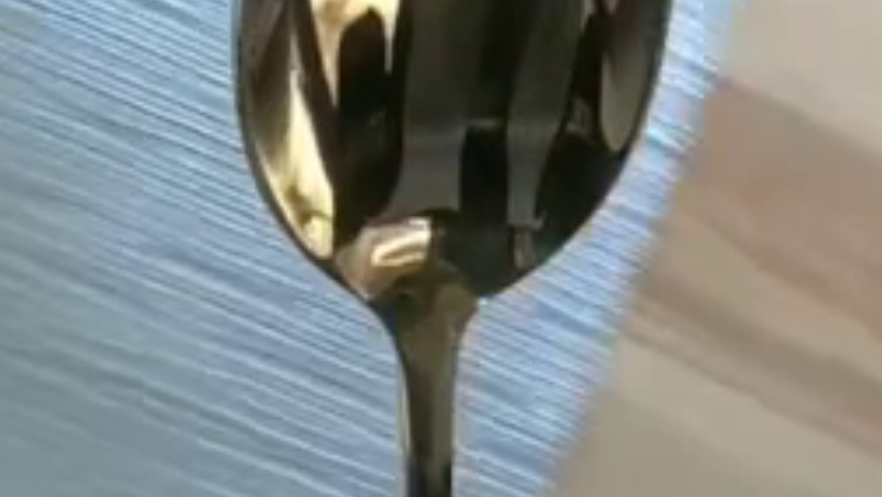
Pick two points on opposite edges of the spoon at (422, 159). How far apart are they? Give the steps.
Physical size ~ 3.1 cm
Opposite edges: (250, 159), (624, 159)
Apparent size = 624 - 250 = 374 px
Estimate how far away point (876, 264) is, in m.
0.262
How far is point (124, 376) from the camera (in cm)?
25.2
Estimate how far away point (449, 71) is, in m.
0.089
